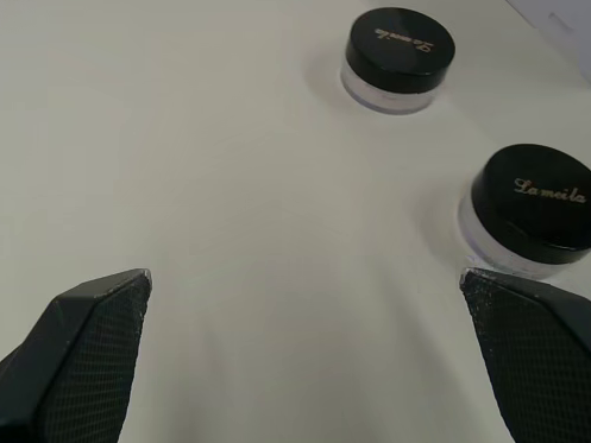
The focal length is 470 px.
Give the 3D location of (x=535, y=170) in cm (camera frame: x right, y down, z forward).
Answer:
(9.6, -2.0, 19.4)

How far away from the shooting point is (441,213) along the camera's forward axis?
209mm

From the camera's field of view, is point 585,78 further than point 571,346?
Yes

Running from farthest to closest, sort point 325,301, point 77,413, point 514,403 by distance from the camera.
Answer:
point 325,301
point 514,403
point 77,413

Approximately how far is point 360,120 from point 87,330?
196mm

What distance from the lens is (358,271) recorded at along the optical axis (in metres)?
0.19

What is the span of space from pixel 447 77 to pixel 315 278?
0.483 feet

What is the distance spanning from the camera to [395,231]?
202mm

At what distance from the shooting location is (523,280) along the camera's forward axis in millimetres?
92

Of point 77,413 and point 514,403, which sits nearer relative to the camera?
point 77,413

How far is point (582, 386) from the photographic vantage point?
0.07 metres

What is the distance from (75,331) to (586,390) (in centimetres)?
7.2

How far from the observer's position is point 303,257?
0.19 meters

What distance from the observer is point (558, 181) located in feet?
0.63

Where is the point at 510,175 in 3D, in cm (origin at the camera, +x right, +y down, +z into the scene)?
(8.5, -1.8, 19.2)

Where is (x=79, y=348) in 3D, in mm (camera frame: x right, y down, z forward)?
(-30, 18, 63)

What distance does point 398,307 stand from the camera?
181 millimetres

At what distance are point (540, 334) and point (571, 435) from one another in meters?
0.01

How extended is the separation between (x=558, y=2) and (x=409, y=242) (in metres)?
0.19

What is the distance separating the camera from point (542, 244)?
178 mm

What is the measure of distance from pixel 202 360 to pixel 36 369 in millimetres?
105

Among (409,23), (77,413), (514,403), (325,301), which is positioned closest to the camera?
(77,413)

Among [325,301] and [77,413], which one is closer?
[77,413]
